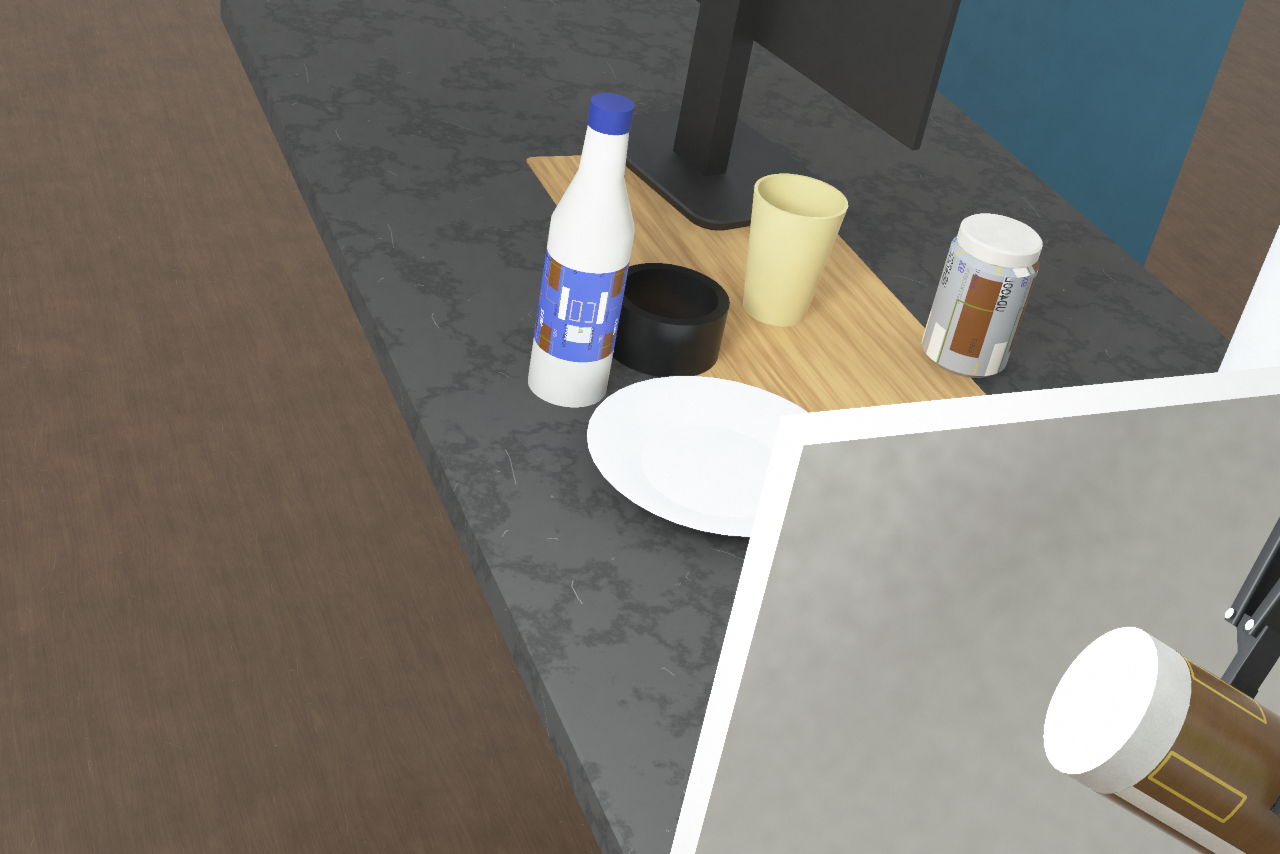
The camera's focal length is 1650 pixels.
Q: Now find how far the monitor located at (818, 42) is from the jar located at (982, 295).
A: Straight line: 11.1 inches.
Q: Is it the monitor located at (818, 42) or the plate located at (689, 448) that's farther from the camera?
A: That's the monitor.
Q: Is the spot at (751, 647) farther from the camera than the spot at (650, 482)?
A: No.
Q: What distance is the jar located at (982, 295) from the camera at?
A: The depth is 51.1 inches.
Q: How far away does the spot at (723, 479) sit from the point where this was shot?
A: Close to 46.0 inches.
